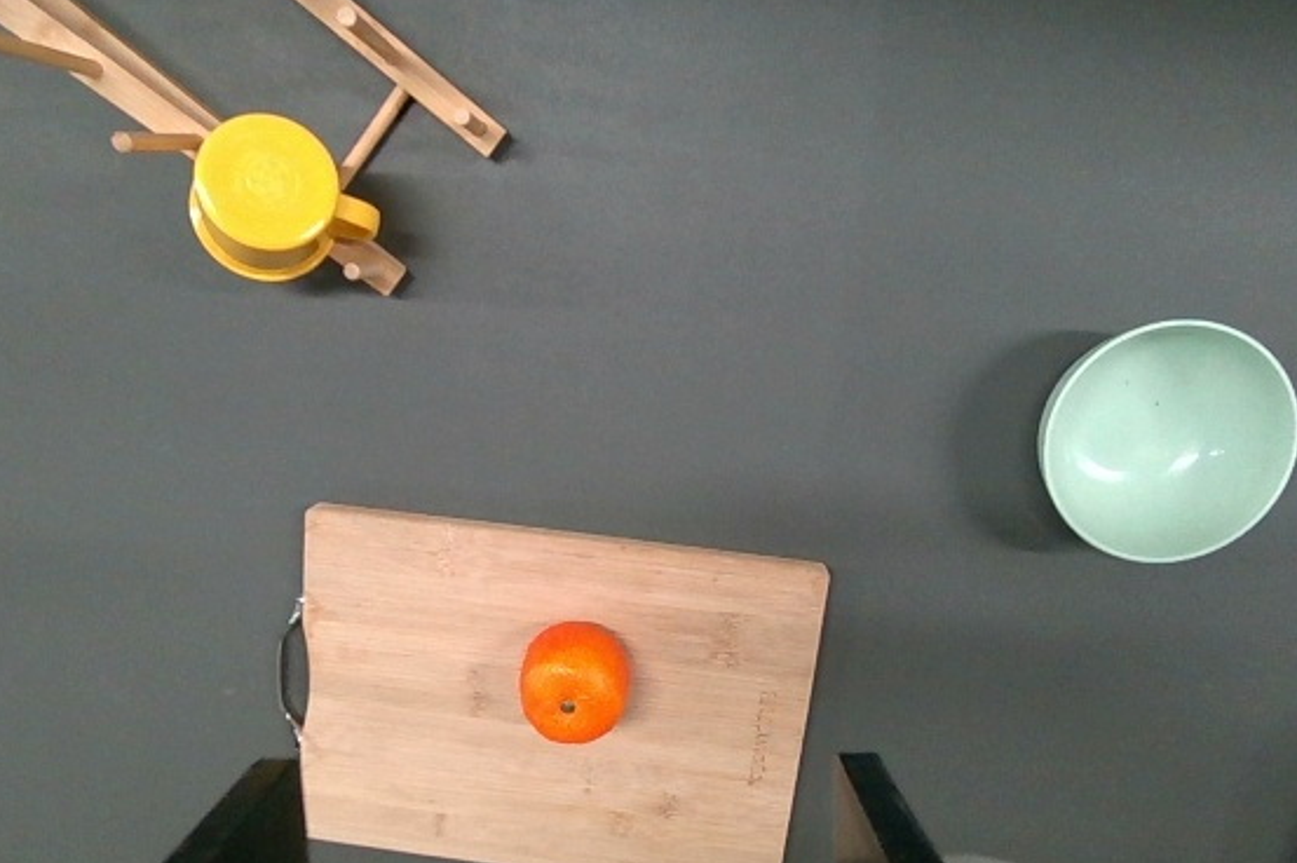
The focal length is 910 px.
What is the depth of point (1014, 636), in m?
0.57
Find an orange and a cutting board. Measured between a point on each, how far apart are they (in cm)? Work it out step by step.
Orange: pixel (573, 674), depth ≈ 52.6 cm
Cutting board: pixel (423, 756), depth ≈ 60.6 cm
Difference in the image plane ≈ 12.8 cm
Depth difference = 60.6 - 52.6 = 8.0 cm
Straight-line distance = √(difference in the image plane² + depth difference²) = √(12.8² + 8.0²) = 15.1 cm
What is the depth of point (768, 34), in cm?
50.8
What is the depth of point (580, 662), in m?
0.53
